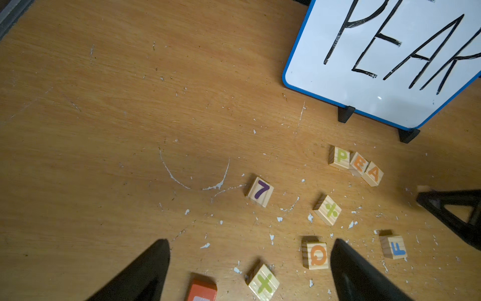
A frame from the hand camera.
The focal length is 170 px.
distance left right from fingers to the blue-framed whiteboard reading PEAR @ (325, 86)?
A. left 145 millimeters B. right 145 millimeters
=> B
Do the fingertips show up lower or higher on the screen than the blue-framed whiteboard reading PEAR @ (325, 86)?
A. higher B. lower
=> B
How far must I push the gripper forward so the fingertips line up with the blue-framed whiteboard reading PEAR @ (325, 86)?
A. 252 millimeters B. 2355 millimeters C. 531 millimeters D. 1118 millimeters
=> A
